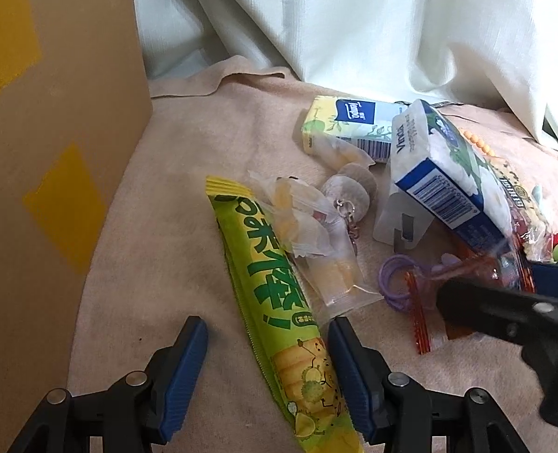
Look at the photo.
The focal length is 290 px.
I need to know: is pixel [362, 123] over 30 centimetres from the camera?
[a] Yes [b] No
b
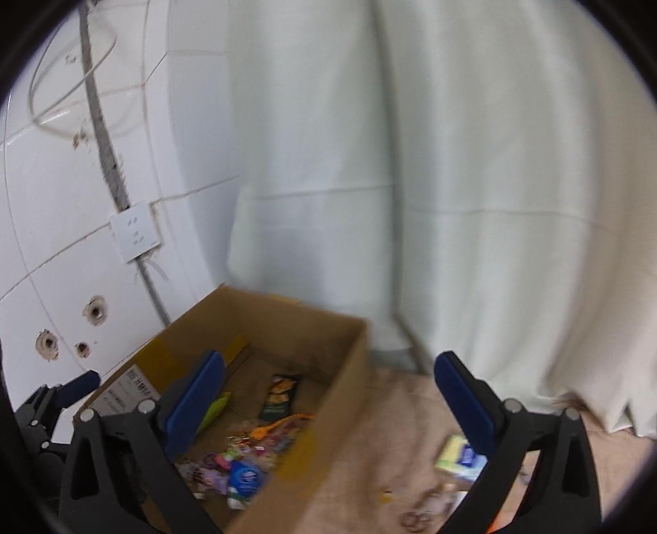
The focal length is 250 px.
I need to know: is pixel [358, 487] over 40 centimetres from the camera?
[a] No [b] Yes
a
